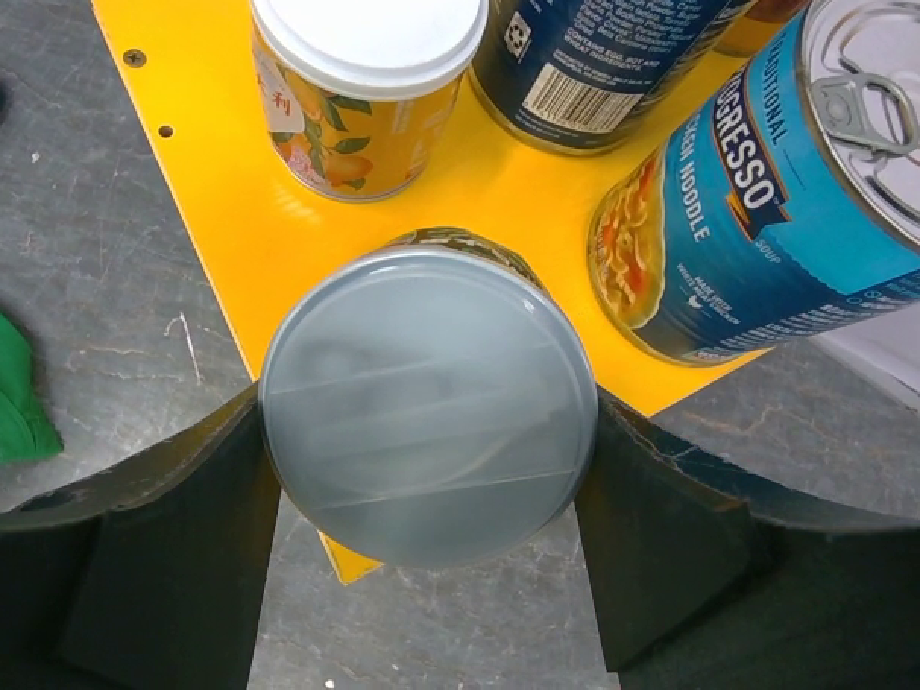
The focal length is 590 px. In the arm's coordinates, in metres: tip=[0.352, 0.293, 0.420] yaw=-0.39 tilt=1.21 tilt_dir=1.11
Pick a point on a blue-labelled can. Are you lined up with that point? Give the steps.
Blue-labelled can: at (765, 230)
Going straight down, the gripper lands at: (426, 393)
Error right in the picture ≈ 0.082 m
Error up in the picture ≈ 0.040 m
Picture right, in the arm's axes = (cos(yaw), sin(yaw)) = (cos(-0.39), sin(-0.39)) = (0.925, -0.380)
Picture up, in the arm's axes = (-sin(yaw), cos(yaw)) = (0.380, 0.925)
Move = error right × picture right + error up × picture up = 0.082 × (0.925, -0.380) + 0.040 × (0.380, 0.925) = (0.091, 0.006) m
Goal = tip + move = (0.352, 0.293) + (0.091, 0.006) = (0.443, 0.299) m
Length of the move = √(0.091² + 0.006²) = 0.091 m
Lined up (within 0.02 m)? 0.091 ≥ 0.02, so no
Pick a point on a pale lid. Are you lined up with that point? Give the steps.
Pale lid: at (371, 29)
Going straight down, the gripper lands at: (426, 393)
Error right in the picture ≈ -0.019 m
Error up in the picture ≈ 0.093 m
Picture right, in the arm's axes = (cos(yaw), sin(yaw)) = (cos(-0.39), sin(-0.39)) = (0.925, -0.380)
Picture up, in the arm's axes = (-sin(yaw), cos(yaw)) = (0.380, 0.925)
Move = error right × picture right + error up × picture up = -0.019 × (0.925, -0.380) + 0.093 × (0.380, 0.925) = (0.018, 0.093) m
Goal = tip + move = (0.352, 0.293) + (0.018, 0.093) = (0.370, 0.386) m
Length of the move = √(0.018² + 0.093²) = 0.095 m
Lined up (within 0.02 m)? 0.095 ≥ 0.02, so no
